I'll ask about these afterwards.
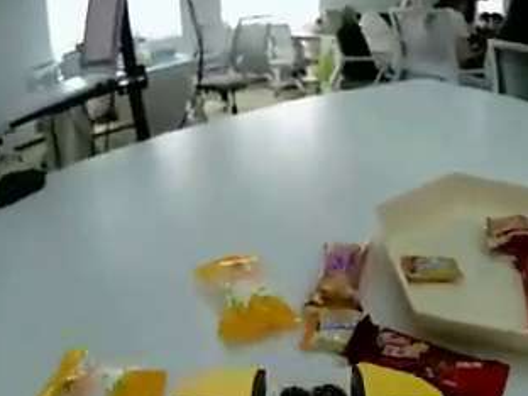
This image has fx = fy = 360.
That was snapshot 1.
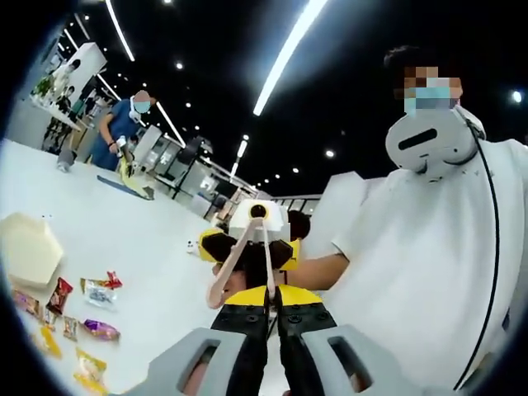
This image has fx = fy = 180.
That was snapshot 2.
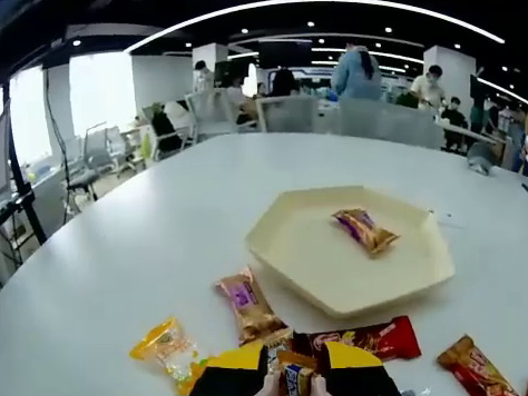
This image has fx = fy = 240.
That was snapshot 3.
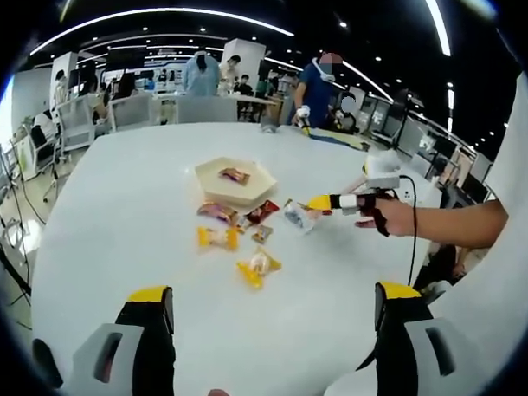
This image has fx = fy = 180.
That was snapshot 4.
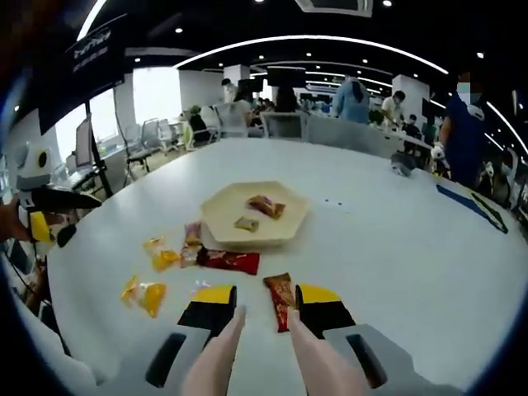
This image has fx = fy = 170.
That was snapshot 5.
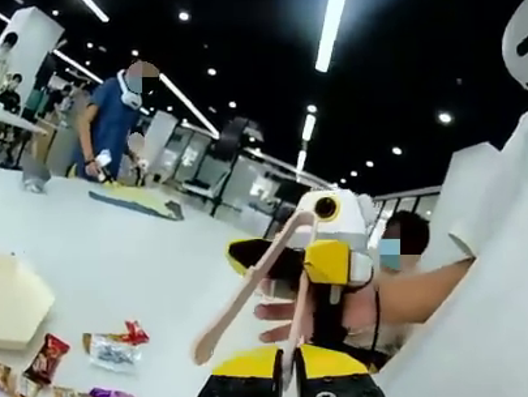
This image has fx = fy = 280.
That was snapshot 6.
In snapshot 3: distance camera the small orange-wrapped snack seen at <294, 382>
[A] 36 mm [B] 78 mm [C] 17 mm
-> B
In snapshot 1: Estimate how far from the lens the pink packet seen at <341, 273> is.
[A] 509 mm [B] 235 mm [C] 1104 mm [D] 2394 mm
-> B
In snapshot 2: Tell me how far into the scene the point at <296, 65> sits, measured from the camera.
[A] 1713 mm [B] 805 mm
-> A
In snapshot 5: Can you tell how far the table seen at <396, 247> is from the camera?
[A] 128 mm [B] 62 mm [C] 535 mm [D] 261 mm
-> D
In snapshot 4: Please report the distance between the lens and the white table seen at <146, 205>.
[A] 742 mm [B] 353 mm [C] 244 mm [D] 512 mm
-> B
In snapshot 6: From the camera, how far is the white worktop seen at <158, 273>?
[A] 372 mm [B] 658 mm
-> B
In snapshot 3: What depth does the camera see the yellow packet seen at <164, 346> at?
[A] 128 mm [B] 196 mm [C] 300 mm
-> A
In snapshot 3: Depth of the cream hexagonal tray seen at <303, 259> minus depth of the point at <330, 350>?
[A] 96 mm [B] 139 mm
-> B
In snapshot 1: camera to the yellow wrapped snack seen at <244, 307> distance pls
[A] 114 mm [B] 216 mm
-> B
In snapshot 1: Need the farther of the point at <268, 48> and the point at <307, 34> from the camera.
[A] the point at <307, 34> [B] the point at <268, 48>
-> A
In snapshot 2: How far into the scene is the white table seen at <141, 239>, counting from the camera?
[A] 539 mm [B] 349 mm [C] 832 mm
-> A
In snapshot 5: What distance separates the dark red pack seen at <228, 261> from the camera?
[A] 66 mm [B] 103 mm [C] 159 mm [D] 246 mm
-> D
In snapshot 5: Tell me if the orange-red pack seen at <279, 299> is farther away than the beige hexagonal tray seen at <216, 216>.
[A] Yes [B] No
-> B
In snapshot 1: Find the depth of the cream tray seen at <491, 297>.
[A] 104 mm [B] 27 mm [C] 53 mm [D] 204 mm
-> D
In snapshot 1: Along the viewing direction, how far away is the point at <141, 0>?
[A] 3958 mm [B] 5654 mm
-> A
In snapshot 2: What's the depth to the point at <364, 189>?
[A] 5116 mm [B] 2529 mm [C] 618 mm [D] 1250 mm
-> B
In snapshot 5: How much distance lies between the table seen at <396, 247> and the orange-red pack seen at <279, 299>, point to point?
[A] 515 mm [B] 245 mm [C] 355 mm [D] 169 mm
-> B
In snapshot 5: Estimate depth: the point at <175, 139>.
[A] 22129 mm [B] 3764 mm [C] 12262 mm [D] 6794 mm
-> B
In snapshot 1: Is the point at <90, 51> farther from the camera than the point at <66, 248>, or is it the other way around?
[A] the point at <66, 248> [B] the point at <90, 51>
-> B
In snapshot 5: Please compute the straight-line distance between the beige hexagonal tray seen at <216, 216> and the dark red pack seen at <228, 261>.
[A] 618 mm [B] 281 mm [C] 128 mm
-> C
